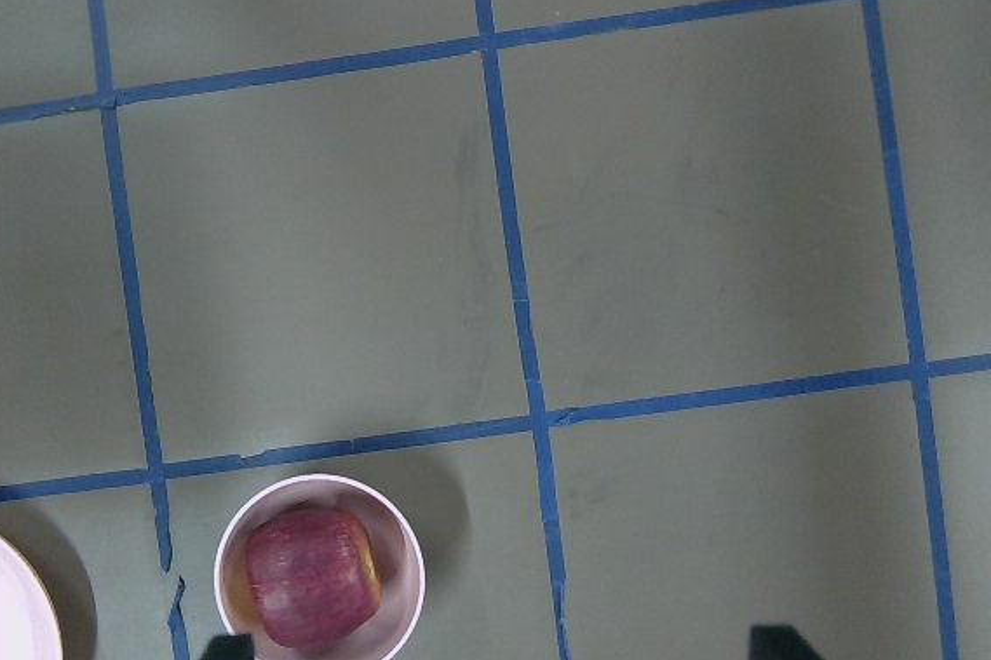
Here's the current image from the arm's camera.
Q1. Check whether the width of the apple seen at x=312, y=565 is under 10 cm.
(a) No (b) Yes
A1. b

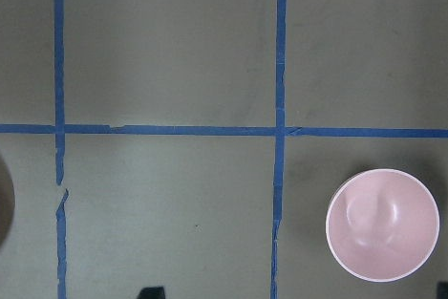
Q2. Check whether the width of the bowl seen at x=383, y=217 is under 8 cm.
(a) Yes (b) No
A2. b

